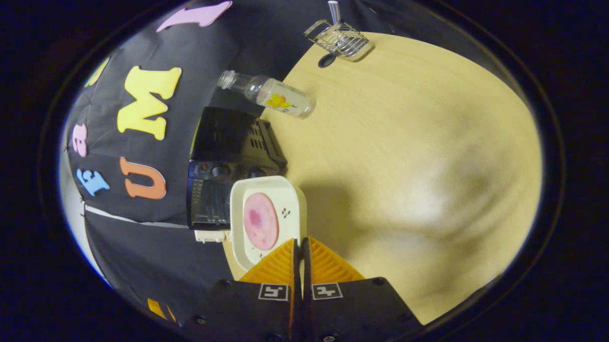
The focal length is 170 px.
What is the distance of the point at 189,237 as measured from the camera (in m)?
0.636

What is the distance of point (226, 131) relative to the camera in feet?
0.972

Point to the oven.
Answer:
(226, 162)

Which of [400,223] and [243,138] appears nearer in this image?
[400,223]

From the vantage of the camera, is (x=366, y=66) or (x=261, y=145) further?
(x=261, y=145)

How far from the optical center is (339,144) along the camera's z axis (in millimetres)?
246

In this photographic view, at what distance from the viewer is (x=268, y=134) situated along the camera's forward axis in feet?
1.309

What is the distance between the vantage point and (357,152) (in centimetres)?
21.9

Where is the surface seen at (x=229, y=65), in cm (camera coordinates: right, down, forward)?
(-24.9, -41.7, 39.4)

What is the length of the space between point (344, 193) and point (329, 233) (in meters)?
0.077

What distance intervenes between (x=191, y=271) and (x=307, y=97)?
1.167m

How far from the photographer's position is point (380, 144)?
0.194 m

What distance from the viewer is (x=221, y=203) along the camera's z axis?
0.475m

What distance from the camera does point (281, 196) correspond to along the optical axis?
175mm

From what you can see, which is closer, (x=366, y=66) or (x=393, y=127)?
(x=393, y=127)

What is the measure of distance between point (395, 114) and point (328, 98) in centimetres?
14.1

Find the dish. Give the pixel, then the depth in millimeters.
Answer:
[267,218], 186 millimeters

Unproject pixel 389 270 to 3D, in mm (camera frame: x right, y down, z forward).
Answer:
(111, 141, 146)

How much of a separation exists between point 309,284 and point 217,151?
10.13 inches
